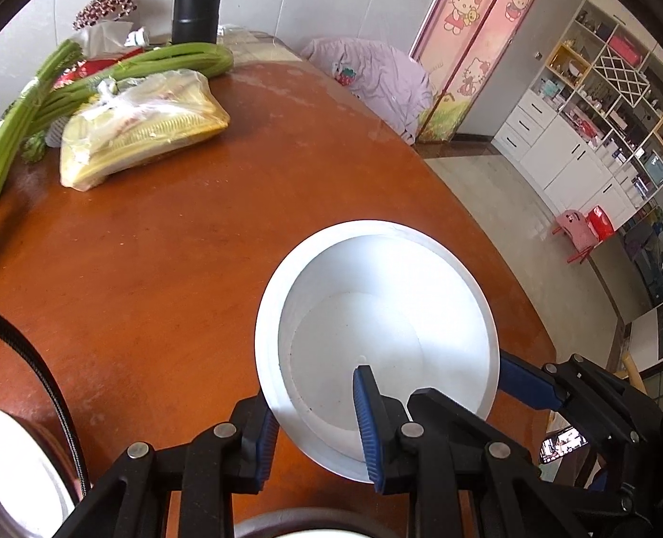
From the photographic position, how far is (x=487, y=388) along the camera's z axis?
0.11 m

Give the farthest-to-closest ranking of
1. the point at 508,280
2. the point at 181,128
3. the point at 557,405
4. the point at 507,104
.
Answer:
the point at 507,104, the point at 508,280, the point at 181,128, the point at 557,405

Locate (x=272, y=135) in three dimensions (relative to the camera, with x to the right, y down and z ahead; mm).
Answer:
(-76, -178, 353)

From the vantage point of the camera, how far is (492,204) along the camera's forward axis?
6.057ft

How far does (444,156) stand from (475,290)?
7.244 feet

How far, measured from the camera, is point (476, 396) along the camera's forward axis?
10.9 centimetres

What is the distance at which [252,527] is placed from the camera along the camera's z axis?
0.11 m

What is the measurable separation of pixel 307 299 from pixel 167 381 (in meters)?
0.13

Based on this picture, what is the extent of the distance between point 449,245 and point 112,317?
1.141 feet

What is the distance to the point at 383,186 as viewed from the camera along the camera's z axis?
347mm

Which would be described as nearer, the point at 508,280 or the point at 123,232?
the point at 123,232

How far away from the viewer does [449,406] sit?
88mm

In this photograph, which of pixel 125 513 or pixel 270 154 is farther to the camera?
pixel 270 154

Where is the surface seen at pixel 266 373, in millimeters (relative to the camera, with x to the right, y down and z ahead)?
(-21, 34, 90)

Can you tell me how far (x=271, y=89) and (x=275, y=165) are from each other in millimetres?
229

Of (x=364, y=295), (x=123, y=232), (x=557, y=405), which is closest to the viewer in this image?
(x=557, y=405)

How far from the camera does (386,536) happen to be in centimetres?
11.6

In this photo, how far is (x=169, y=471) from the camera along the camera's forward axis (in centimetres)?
5.5

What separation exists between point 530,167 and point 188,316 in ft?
10.06

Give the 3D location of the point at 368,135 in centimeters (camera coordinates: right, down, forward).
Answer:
(5.7, -20.4, 40.9)

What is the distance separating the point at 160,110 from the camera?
0.26 meters

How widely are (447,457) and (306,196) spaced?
279 millimetres

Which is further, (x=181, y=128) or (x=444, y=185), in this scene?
(x=444, y=185)
